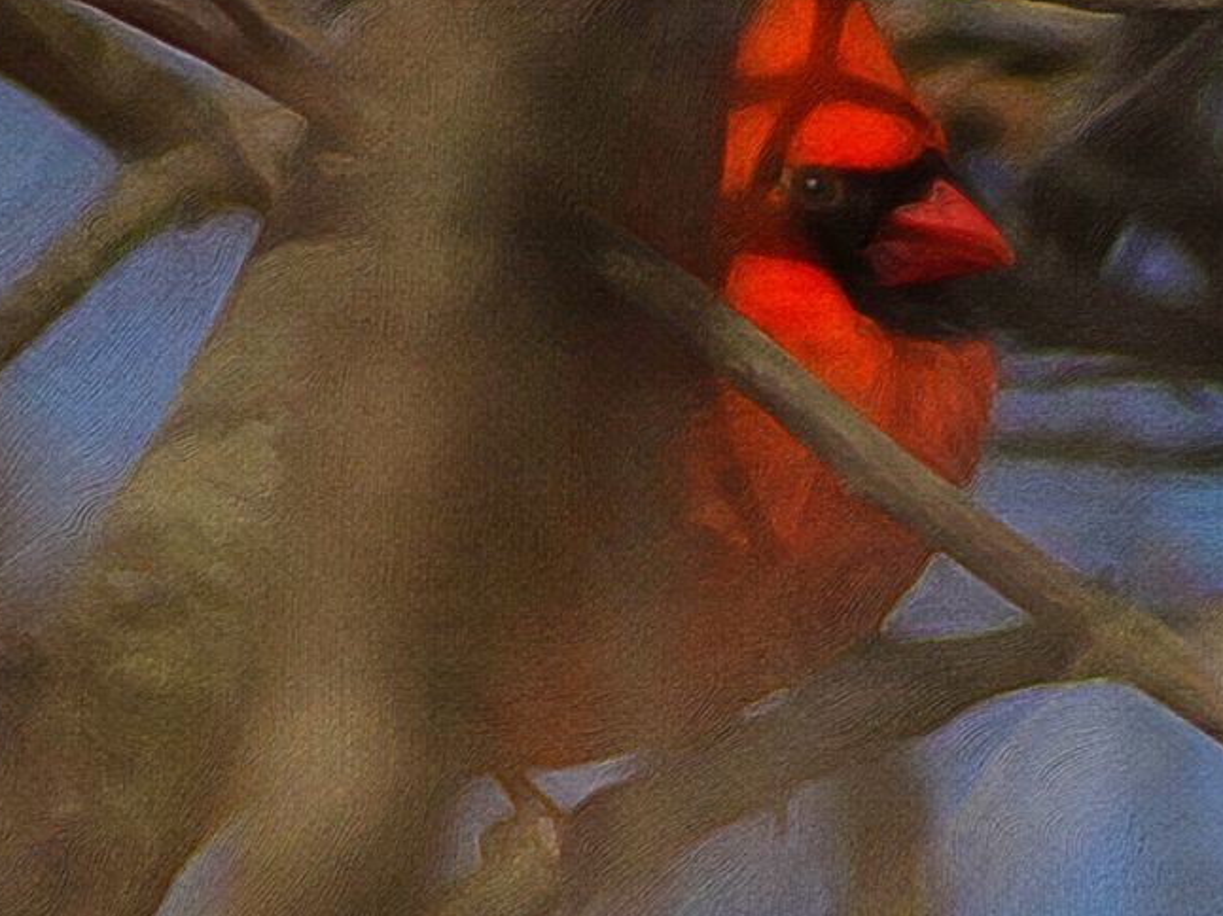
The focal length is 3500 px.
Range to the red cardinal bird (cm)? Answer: 51.0 centimeters.
